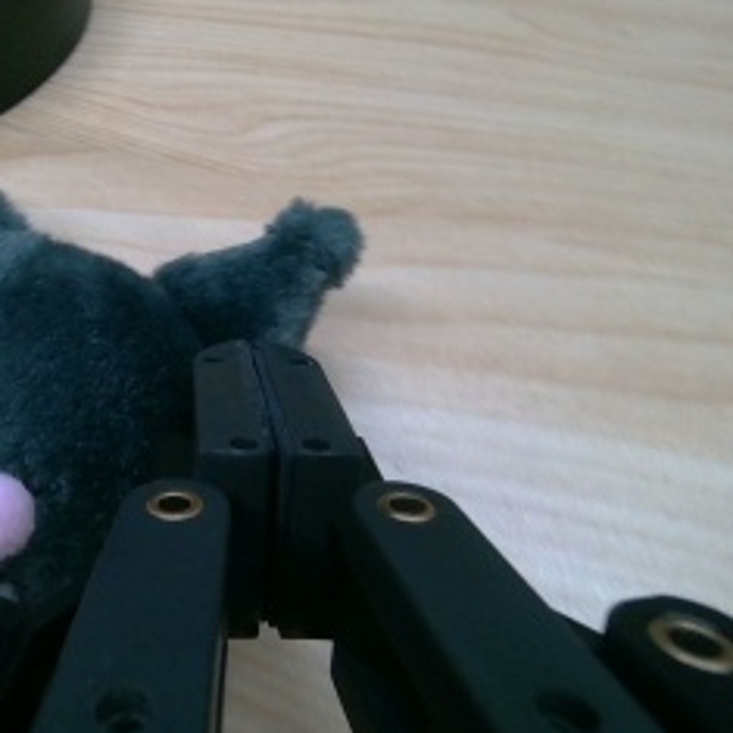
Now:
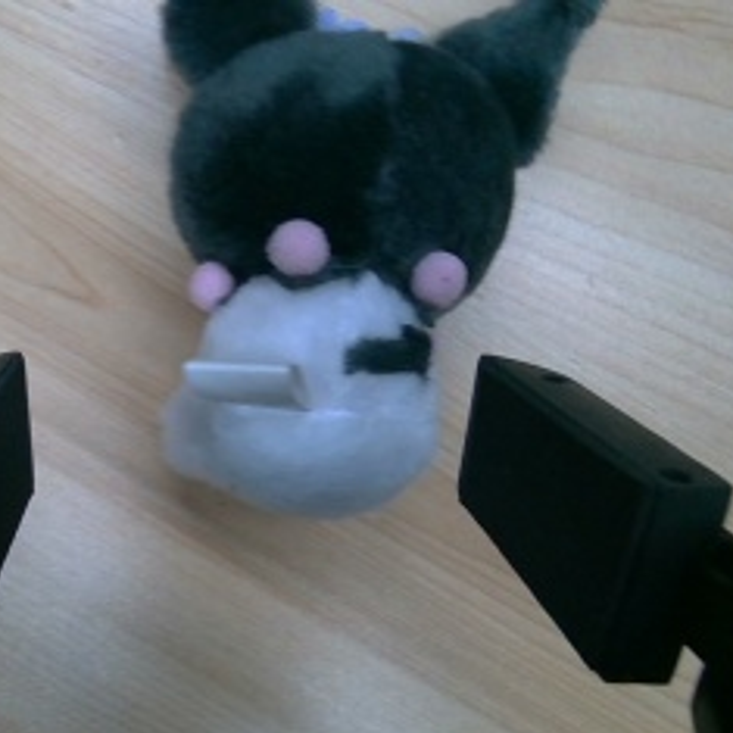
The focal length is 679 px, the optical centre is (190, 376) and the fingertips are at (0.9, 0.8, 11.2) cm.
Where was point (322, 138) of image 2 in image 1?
out of view
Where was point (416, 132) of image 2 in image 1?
[16, 321]
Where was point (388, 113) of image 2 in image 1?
out of view
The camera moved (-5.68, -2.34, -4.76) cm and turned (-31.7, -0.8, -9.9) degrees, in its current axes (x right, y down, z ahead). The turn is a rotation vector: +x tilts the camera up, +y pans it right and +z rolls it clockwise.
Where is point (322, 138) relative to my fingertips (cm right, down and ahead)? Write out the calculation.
Same point in image 1: out of view, so can't triangulate
Depth: about 12.4 cm
Right of the camera = (x - centre x) * depth / focal length = (322 - 190) * 12.4 / 679 = 2.4 cm
Down from the camera = (y - centre y) * depth / focal length = (138 - 376) * 12.4 / 679 = -4.3 cm
Offset = (right, down, depth) - fingertips = (2.4, -4.3, 12.4) - (0.9, 0.8, 11.2) = (1.5, -5.1, 1.2) cm
Is that point where the fingertips would close? no
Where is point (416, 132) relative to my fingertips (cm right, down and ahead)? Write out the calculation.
Same point in image 1: (16, 321)
Lens distortion: small
With the camera's turn undone = (16, 321) rotated by (31.7, 0.8, 9.9) degrees = (37, -160)
Parallax in x = 37 - 416 = -379 px
Pixels from centre = 37 - 190 = -153 px
Depth = (focal length * move right - pixels from centre * move ahead) / parallax = (679 * (-5.68) - (-153) * (-4.76)) / (-379) = (-3856.72 - 728.28) / (-379) = -4585 / (-379) = 12.1 cm
Right of the camera = (x - centre x) * depth / focal length = (416 - 190) * 12.1 / 679 = 4.0 cm
Down from the camera = (y - centre y) * depth / focal length = (132 - 376) * 12.1 / 679 = -4.3 cm
Offset = (right, down, depth) - fingertips = (4.0, -4.3, 12.1) - (0.9, 0.8, 11.2) = (3.1, -5.1, 0.9) cm
Is that point where the fingertips would close? no
